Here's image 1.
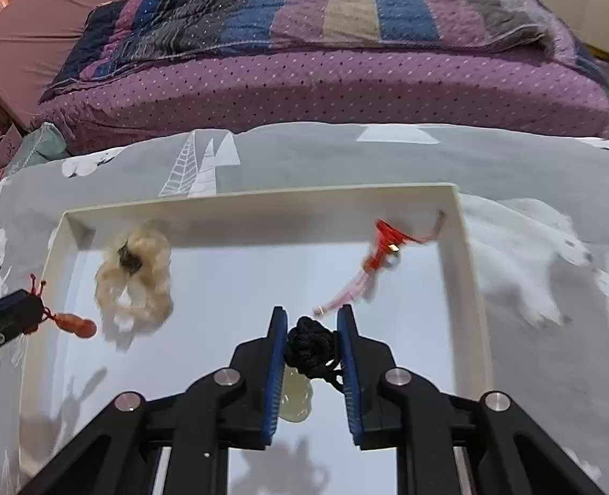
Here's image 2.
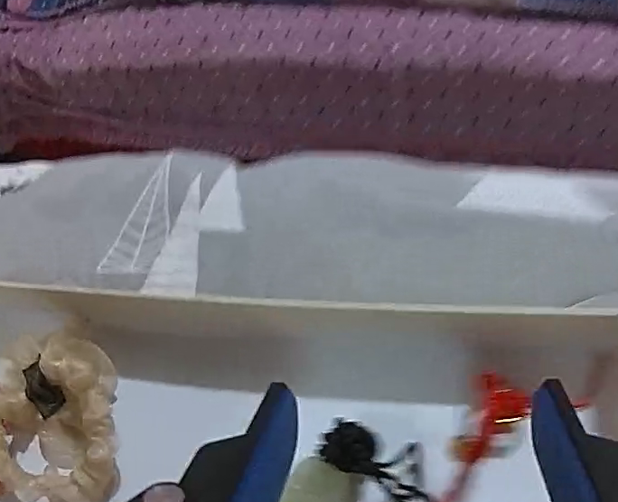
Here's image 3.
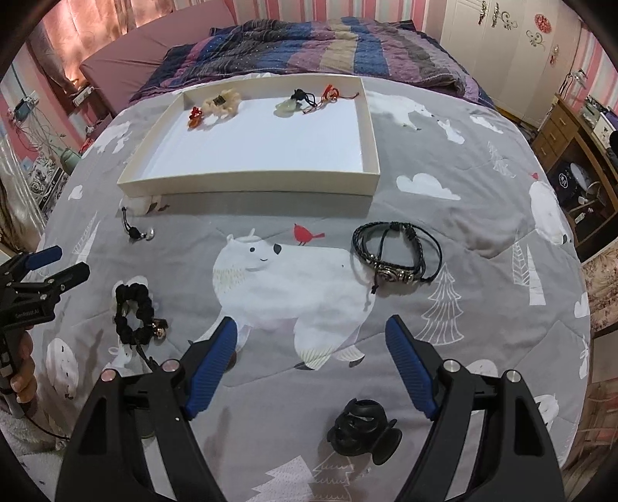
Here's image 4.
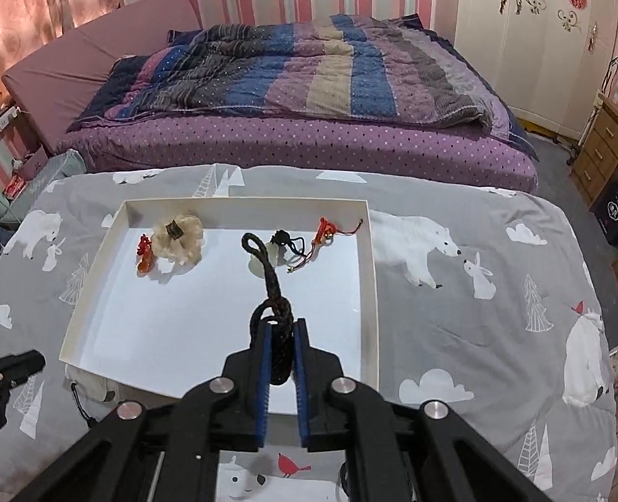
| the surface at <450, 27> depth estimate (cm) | 161.4 |
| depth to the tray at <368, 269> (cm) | 30.7 |
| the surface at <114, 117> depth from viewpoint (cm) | 108.8 |
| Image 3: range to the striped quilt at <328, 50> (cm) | 93.8 |
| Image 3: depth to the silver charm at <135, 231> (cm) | 22.9 |
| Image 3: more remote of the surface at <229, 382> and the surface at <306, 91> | surface at <306, 91> |
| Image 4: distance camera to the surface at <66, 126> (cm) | 110.3 |
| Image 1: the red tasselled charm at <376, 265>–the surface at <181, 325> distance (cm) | 14.2 |
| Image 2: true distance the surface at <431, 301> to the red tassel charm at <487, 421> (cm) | 6.5 |
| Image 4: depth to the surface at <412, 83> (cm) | 107.5 |
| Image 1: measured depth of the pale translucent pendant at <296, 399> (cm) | 12.2 |
